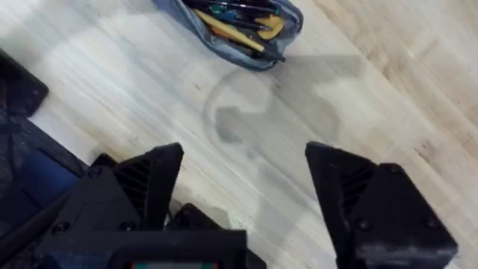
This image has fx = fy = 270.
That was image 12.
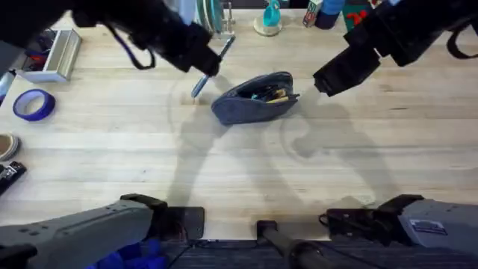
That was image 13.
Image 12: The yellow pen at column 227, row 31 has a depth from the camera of 0.373 metres.
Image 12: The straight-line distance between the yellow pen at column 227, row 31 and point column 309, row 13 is 0.130 metres.
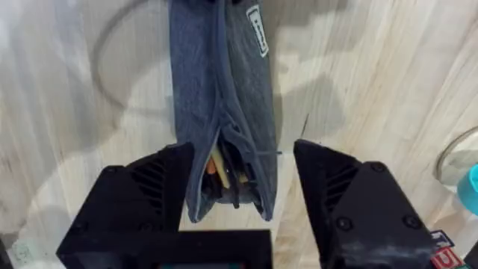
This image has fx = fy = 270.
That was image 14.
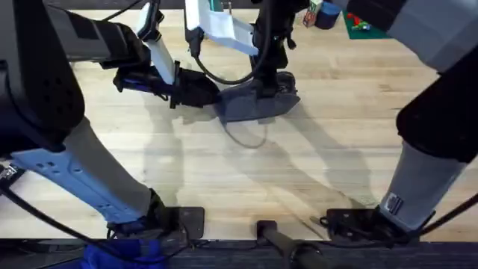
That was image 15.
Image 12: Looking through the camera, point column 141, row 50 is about 0.430 metres away.
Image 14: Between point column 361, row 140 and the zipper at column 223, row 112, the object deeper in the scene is point column 361, row 140.
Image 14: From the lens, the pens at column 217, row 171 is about 0.282 metres away.
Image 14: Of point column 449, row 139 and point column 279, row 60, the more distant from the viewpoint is point column 449, row 139.
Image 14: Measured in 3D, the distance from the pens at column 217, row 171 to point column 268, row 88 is 0.107 metres.
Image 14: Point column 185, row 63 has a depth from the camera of 0.219 metres.
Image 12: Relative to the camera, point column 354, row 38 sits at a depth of 0.412 metres.
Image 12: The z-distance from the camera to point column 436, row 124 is 0.441 metres.
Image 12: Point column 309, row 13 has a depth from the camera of 0.406 metres.
